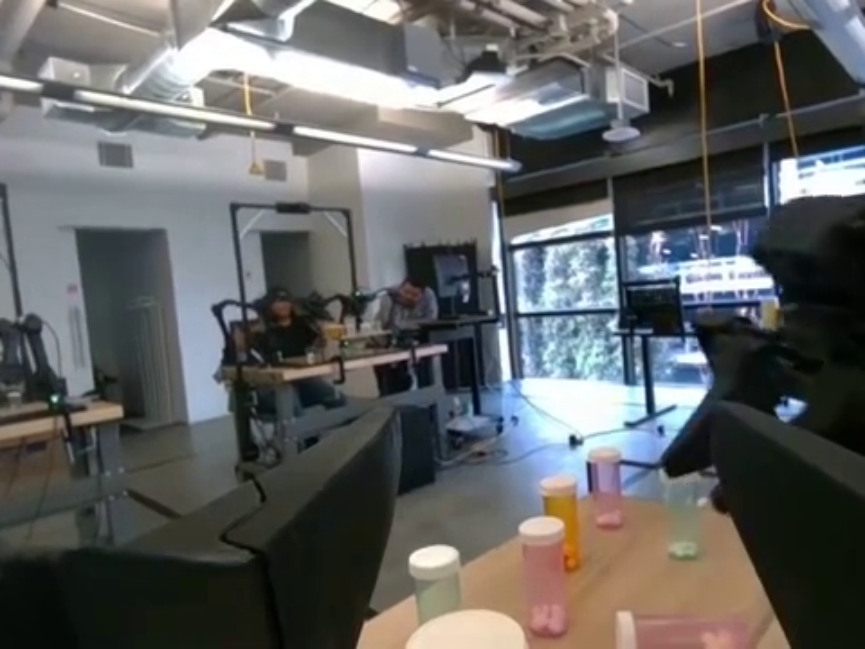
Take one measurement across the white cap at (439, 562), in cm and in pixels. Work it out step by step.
Actual span ≈ 2.6 cm
Opposite edges: (409, 562), (460, 562)
Span in the image = 460 − 409 = 51 px
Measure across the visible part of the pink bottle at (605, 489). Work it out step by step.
Actual span ≈ 6.5 cm
Opposite edges: (604, 447), (607, 528)
Span in the image = √((607 − 604)² + (528 − 447)²) = 81 px
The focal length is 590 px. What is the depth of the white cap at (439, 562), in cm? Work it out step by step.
Distance from the camera = focal length × actual span / span in the image = 590 × 2.6 / 51 = 30.1 cm
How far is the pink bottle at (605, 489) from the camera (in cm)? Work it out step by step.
Distance from the camera = focal length × actual span / span in the image = 590 × 6.5 / 81 = 47.3 cm
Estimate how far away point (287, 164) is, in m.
5.396
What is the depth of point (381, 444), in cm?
9.0
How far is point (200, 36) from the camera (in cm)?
293.1
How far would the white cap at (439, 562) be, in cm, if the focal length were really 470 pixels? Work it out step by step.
Distance from the camera = focal length × actual span / span in the image = 470 × 2.6 / 51 = 24.0 cm
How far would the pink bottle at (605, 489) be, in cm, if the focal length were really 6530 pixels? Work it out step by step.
Distance from the camera = focal length × actual span / span in the image = 6530 × 6.5 / 81 = 524.0 cm
